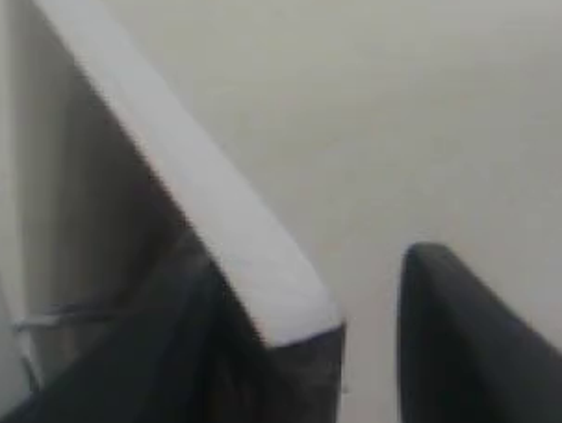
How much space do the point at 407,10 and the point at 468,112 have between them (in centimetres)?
7.6

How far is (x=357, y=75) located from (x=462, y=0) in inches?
3.59

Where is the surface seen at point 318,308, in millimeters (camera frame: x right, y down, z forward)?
(5, 12, 115)

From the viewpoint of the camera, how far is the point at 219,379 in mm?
126

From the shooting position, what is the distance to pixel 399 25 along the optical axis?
0.49 metres

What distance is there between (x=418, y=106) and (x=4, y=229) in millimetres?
207

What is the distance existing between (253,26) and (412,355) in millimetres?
384

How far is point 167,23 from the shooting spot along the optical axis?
0.47 meters

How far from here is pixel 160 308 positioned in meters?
0.10

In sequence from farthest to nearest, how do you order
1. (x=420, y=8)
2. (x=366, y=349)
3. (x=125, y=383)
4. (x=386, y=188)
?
(x=420, y=8) > (x=386, y=188) > (x=366, y=349) > (x=125, y=383)

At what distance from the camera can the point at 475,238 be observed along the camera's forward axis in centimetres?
42.0

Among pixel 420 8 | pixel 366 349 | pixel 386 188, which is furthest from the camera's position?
pixel 420 8

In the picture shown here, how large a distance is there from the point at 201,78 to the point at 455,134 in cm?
13.0

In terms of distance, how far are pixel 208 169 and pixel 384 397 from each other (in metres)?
0.26

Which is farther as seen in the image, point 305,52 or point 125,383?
point 305,52

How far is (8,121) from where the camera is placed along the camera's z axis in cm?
42.3

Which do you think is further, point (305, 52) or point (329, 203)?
point (305, 52)

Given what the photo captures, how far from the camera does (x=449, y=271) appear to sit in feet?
0.36

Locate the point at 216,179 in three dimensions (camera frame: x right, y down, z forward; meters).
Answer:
(-0.009, -0.005, 0.128)

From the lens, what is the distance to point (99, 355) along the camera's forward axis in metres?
0.09

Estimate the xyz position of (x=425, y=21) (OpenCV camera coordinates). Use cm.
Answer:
(8.0, -10.5, 49.6)

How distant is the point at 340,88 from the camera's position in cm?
46.1

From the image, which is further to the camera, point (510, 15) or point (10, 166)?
point (510, 15)
